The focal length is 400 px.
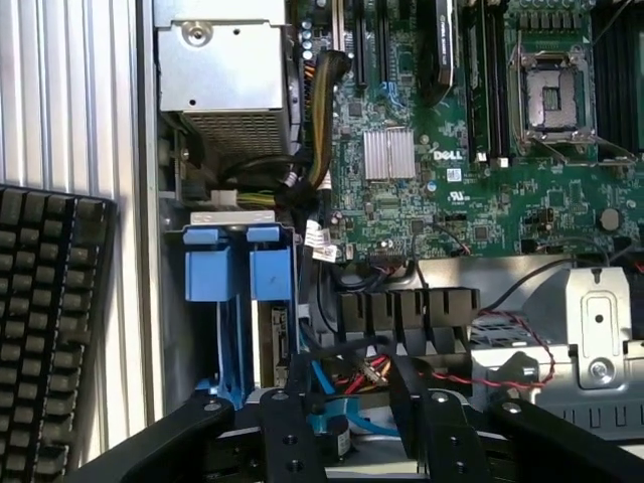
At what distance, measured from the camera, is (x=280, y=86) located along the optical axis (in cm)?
20.5

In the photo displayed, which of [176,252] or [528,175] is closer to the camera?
[176,252]

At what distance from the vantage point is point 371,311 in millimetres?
278

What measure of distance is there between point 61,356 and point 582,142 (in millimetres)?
494

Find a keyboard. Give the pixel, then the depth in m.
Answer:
[50,333], 0.332 m

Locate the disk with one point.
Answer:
(347,417)

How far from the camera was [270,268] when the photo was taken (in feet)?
0.70

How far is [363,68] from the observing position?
0.35 meters

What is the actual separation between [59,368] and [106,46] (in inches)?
11.58

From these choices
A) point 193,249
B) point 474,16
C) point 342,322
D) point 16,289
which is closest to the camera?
point 193,249

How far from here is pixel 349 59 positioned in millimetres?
351

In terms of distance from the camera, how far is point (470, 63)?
1.157 ft

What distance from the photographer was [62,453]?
333mm

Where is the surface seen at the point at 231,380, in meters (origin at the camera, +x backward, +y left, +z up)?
(-0.241, 0.055, -0.082)

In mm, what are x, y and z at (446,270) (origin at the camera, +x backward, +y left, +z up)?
(-369, -116, -22)

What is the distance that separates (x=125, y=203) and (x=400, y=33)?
11.79 inches

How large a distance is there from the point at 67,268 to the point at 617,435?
44.2cm

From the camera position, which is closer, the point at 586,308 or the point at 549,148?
the point at 586,308

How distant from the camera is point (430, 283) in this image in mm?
367
